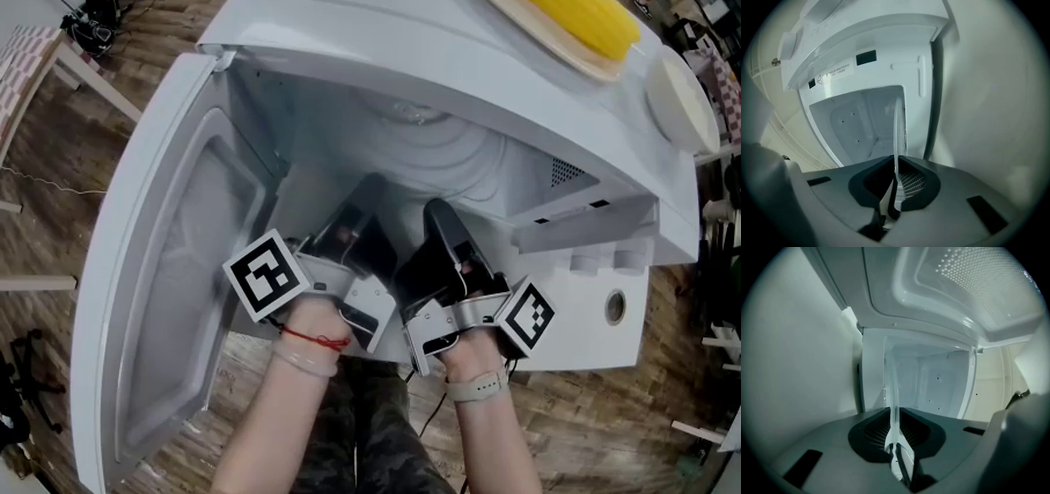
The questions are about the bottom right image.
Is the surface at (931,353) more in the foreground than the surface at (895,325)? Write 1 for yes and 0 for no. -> 0
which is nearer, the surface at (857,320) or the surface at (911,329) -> The surface at (857,320)
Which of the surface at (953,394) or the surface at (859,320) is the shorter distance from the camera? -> The surface at (859,320)
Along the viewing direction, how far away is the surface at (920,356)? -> 33.5 cm
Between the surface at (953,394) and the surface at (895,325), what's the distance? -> 20.7 cm
